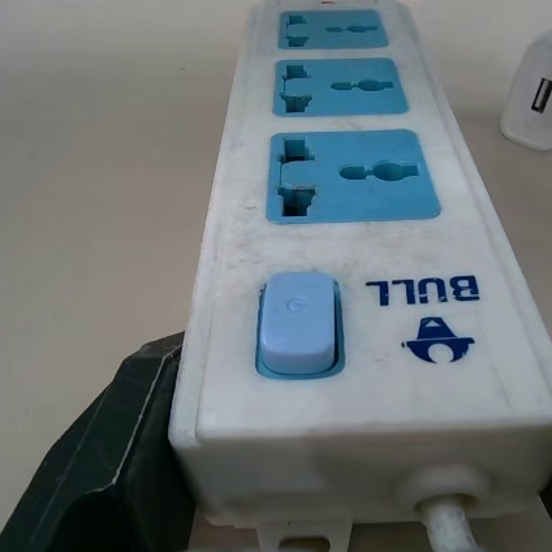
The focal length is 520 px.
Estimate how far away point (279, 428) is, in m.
0.064
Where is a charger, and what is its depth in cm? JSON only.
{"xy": [548, 104], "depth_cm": 17.4}
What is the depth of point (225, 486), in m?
0.071
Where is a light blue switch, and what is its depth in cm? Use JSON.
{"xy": [298, 324], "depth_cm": 7.0}
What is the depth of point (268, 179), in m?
0.100
